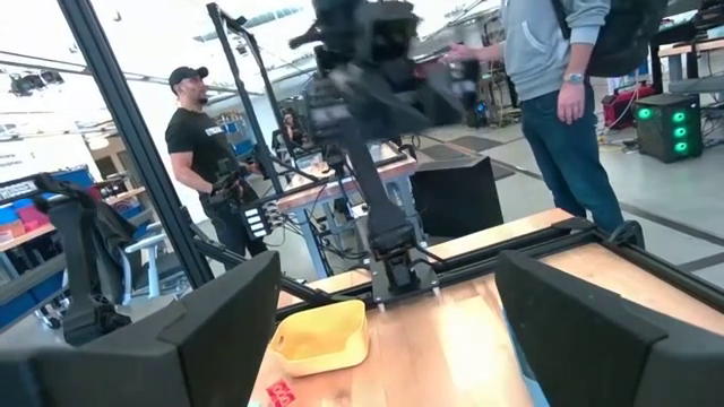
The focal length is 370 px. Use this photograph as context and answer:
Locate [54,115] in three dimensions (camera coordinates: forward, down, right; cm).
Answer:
(426.2, -100.4, -361.3)

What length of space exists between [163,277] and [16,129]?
335.5 centimetres

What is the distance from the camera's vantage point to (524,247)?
715 millimetres

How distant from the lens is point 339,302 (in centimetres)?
68.5

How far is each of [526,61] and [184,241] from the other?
56.19 inches

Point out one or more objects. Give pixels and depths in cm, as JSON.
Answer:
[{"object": "yellow tub", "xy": [322, 332], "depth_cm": 63.0}]

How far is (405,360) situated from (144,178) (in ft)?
1.72

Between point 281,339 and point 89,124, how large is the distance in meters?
5.13

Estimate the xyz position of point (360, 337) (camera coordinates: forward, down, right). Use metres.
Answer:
(0.552, 0.207, -0.001)

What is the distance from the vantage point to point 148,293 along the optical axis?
2.33m

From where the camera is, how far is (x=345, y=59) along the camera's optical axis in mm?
403

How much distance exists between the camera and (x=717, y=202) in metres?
2.20

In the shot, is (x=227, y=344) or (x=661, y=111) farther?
(x=661, y=111)

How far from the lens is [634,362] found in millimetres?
60

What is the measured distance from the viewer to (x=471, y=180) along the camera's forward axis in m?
2.54

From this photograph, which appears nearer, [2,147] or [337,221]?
[337,221]

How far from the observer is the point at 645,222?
2234 millimetres

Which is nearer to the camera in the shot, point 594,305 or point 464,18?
point 594,305
